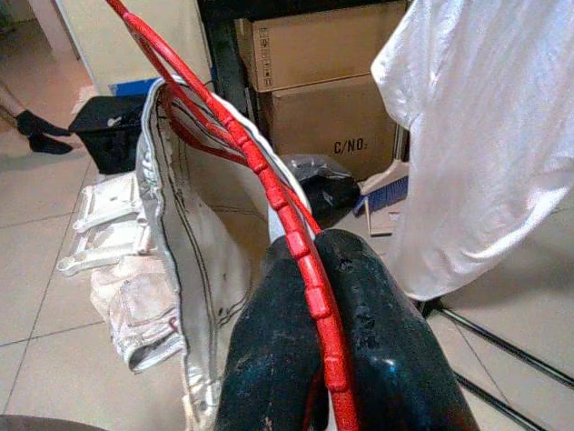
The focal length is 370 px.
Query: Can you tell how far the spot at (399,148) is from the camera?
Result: Approx. 106.4cm.
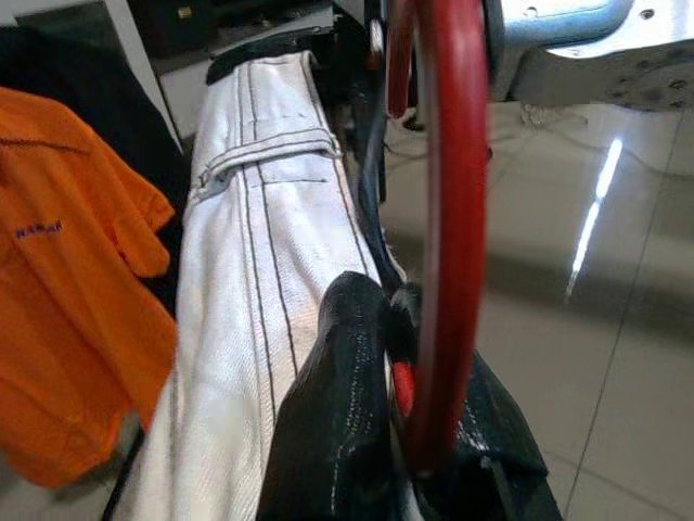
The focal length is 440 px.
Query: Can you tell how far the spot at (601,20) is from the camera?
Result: Approx. 18.1cm.
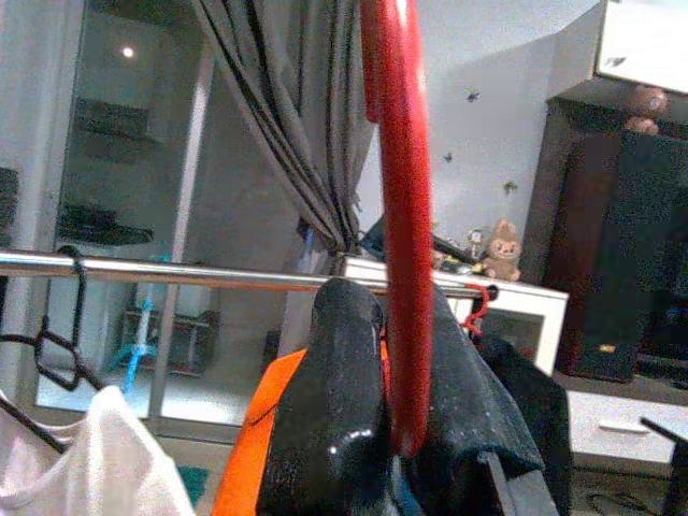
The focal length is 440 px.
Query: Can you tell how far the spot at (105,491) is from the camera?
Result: Approx. 31.9cm.
